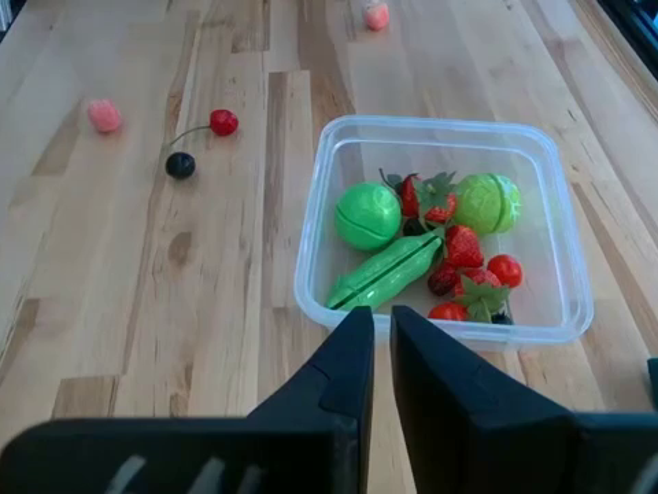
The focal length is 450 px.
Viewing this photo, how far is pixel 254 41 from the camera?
0.58 meters

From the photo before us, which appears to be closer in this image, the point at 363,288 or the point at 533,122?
the point at 363,288

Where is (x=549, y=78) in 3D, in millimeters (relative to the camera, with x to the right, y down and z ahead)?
(261, -199, 520)

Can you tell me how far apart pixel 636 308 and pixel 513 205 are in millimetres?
129

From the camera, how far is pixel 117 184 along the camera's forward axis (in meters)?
0.44

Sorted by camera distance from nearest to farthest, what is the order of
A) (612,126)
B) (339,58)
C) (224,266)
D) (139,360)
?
(139,360), (224,266), (612,126), (339,58)

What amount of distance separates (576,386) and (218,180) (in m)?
0.35

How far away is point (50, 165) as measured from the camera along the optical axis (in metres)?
0.46

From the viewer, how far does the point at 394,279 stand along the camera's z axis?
333 millimetres

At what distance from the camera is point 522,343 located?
0.28 meters

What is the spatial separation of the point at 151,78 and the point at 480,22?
1.419 ft

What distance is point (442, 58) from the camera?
1.795ft

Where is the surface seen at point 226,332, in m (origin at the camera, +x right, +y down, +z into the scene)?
(-0.079, 0.067, 0.346)

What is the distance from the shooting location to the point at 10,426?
12.19 inches

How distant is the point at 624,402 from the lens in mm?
307

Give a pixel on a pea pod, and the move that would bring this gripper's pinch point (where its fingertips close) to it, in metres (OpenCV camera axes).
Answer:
(385, 269), offset (0.031, -0.002, 0.228)

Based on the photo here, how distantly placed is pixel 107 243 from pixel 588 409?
0.41m

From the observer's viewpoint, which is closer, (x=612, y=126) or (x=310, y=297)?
(x=310, y=297)
